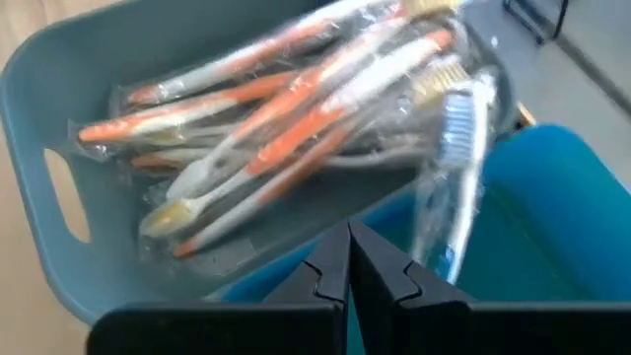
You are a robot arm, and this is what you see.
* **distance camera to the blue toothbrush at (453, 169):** 132 mm
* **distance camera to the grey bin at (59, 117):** 151 mm
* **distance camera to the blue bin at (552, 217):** 179 mm
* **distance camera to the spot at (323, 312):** 34 mm
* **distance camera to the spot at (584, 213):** 163 mm
